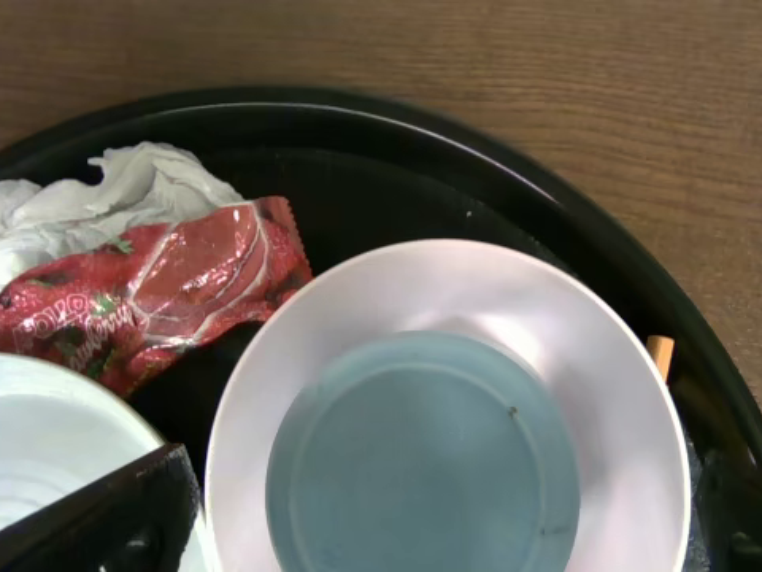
[request] from the fingertips, is the white plate @ (x=472, y=288) under 0.045 m away
[reply] No.
[request] What lateral correction lines the TCP up with the red wrapper? Roughly is fine.
[reply] Left 0.12 m.
[request] Would a 0.04 m advance of the TCP along its approach vector fall short of the red wrapper?
[reply] Yes.
